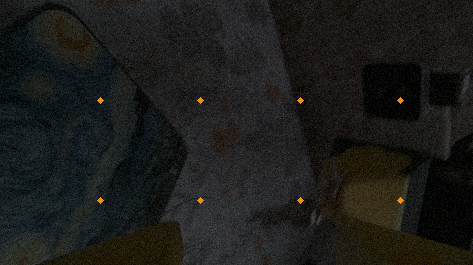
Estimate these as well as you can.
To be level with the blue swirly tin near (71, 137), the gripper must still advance 0.06m.
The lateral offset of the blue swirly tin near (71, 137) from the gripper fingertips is 0.09m left.
